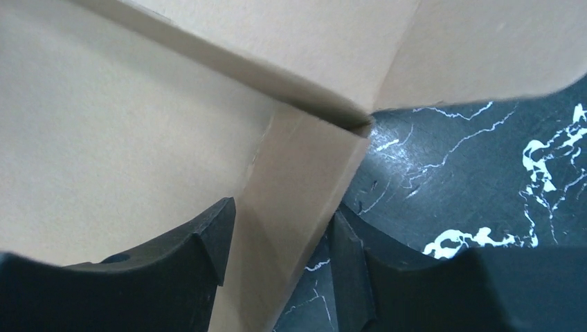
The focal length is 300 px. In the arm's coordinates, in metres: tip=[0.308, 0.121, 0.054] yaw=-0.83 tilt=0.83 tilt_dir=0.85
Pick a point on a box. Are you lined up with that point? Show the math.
Box: pixel (182, 103)
Where the gripper would land, going straight down: (278, 204)
Error right in the image ~ -0.063 m
Error up in the image ~ 0.056 m
Image right, in the arm's axes = (cos(yaw), sin(yaw)) = (cos(-0.83), sin(-0.83)) = (0.675, -0.738)
Image up, in the arm's axes = (-sin(yaw), cos(yaw)) = (0.738, 0.675)
Move = error right * image right + error up * image up = -0.063 * (0.675, -0.738) + 0.056 * (0.738, 0.675) = (-0.001, 0.084) m
New position = tip + move = (0.308, 0.121) + (-0.001, 0.084) = (0.307, 0.205) m
Length of the move = sqrt((-0.001)**2 + 0.084**2) = 0.084 m
Lined up (within 0.02 m)? 0.084 >= 0.02, so no
